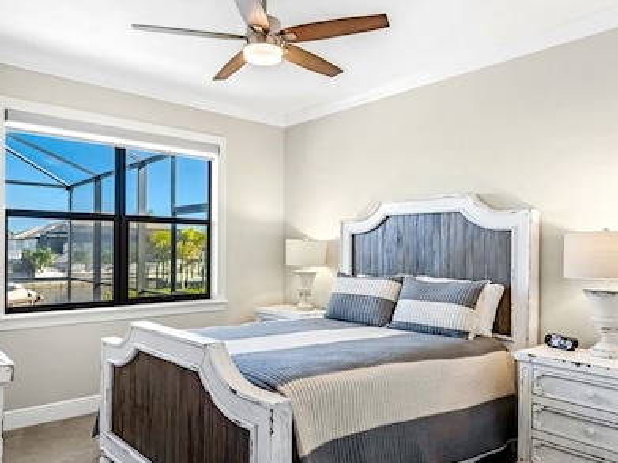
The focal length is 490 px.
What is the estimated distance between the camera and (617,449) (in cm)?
227

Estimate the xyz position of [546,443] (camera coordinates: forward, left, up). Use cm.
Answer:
(251, -121, -109)

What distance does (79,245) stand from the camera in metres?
3.77

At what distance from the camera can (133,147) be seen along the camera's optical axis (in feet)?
13.1

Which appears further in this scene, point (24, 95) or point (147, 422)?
point (24, 95)

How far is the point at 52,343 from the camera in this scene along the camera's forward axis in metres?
3.46

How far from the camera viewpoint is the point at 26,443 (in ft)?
9.76

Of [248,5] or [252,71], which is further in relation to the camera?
[252,71]

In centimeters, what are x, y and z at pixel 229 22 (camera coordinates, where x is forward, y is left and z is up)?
(296, 47, 123)

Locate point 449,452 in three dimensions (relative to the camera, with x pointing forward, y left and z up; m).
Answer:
(2.40, -0.69, -1.10)

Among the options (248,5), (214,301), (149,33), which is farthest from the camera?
(214,301)

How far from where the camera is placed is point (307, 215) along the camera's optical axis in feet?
15.5

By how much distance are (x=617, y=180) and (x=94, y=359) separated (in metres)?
3.67

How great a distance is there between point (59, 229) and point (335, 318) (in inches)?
86.5

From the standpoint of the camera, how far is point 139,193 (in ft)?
13.5

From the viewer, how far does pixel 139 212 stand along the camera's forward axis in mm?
4097

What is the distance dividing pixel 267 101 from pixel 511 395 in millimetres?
3069

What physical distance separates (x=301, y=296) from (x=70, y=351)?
1.97 metres

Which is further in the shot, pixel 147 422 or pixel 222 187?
pixel 222 187

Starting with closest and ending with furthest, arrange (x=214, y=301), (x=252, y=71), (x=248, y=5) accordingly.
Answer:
1. (x=248, y=5)
2. (x=252, y=71)
3. (x=214, y=301)

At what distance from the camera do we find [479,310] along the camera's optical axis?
302 cm

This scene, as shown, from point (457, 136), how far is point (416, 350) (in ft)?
5.74

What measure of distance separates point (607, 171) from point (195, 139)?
3064mm
